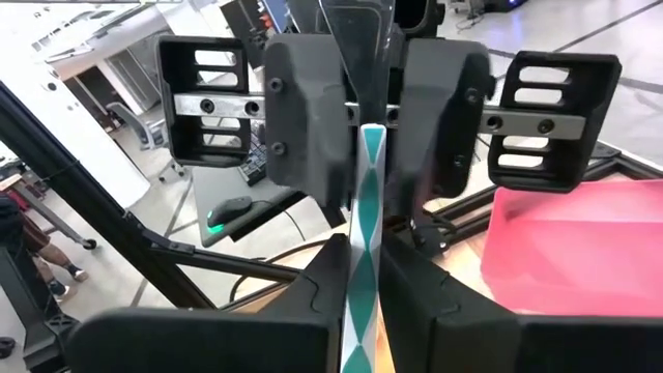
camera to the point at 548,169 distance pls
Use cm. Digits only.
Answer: 15.7
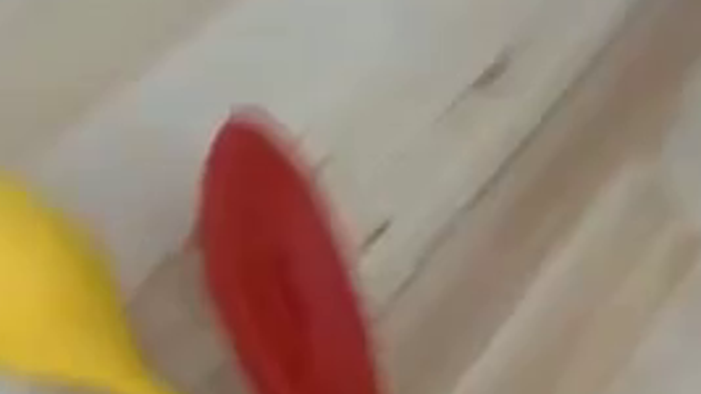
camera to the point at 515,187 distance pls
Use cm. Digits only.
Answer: 28.9
